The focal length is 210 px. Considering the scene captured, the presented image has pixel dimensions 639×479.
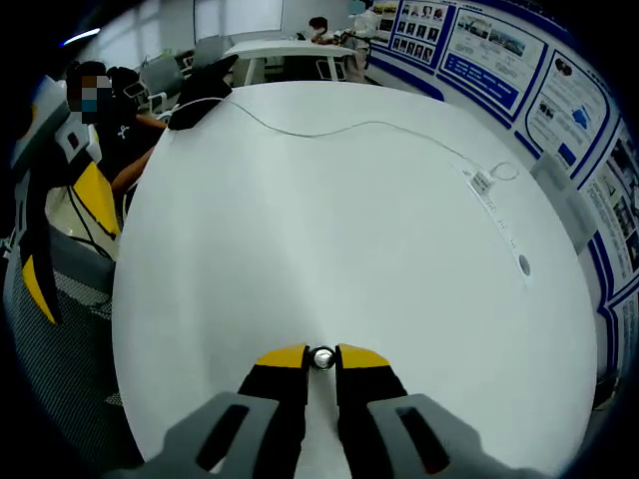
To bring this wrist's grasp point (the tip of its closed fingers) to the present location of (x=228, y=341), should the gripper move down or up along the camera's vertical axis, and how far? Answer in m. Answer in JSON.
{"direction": "down", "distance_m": 0.019}

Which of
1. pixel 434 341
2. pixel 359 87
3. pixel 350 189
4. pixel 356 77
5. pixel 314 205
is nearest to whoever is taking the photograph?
pixel 434 341

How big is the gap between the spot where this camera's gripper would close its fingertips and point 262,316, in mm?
72

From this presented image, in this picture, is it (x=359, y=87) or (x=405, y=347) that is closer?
(x=405, y=347)

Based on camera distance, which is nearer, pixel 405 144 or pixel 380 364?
pixel 380 364

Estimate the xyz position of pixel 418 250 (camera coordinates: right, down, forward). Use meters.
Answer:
(0.109, 0.004, 0.222)

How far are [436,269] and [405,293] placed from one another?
0.054 metres

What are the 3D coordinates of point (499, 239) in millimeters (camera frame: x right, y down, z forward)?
(289, -12, 256)

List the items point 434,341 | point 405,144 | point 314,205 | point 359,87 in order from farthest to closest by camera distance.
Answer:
point 359,87, point 405,144, point 314,205, point 434,341

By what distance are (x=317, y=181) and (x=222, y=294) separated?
0.174 metres

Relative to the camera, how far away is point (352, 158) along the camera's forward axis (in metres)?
0.293

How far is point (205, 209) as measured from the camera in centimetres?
21.9

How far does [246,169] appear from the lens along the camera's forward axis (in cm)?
25.8

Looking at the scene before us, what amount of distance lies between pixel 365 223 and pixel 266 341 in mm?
161

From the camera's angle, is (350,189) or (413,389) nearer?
(413,389)

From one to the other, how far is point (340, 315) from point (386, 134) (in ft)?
1.134

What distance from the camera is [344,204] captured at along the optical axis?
24.3 centimetres

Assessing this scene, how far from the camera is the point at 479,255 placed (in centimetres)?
23.3

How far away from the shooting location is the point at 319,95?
1.397 ft

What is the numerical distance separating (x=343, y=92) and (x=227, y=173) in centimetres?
42.6

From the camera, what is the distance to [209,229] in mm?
207

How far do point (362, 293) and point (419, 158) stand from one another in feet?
0.912

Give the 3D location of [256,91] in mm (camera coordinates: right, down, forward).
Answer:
(-176, -412, 423)

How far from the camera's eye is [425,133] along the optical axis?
390 millimetres

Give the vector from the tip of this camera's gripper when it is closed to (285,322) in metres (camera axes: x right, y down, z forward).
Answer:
(-0.036, 0.002, 0.044)

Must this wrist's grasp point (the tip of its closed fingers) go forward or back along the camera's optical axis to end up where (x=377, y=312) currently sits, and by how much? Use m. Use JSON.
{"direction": "forward", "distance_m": 0.057}

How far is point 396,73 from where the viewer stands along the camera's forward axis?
2217mm
